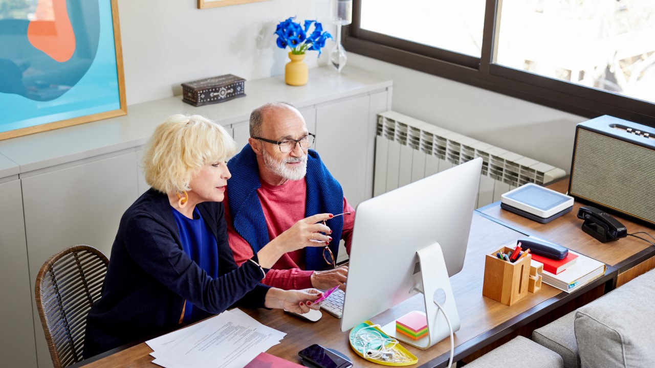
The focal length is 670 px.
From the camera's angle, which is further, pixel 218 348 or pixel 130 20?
pixel 130 20

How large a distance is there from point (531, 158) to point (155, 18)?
6.52ft

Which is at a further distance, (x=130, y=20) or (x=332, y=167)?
(x=332, y=167)

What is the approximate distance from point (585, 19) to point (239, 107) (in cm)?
167

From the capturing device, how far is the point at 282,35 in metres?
3.63

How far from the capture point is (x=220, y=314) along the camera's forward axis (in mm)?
2004

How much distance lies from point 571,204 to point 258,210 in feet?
4.20

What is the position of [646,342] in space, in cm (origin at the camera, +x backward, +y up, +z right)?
(-190, -45, 90)

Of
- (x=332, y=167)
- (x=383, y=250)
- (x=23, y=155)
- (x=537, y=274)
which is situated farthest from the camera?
(x=332, y=167)

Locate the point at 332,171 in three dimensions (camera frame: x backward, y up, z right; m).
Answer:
(-3.82, 0.07, 0.03)

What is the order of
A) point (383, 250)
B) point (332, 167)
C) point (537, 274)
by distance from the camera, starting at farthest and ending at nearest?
1. point (332, 167)
2. point (537, 274)
3. point (383, 250)

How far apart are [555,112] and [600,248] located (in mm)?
920

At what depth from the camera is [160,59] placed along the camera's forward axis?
3.40 metres

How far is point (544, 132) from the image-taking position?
10.6 feet

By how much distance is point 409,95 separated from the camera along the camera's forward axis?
3846 mm

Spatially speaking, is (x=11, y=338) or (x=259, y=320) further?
(x=11, y=338)

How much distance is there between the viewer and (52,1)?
2.85 m

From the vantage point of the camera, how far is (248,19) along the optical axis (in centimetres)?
368

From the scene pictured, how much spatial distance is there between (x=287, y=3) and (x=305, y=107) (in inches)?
28.3

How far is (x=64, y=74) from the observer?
297 centimetres

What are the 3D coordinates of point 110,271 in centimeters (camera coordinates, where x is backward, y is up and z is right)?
(-203, -26, -66)

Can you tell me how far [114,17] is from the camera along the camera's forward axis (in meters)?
3.05

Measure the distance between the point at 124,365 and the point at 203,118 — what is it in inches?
30.6
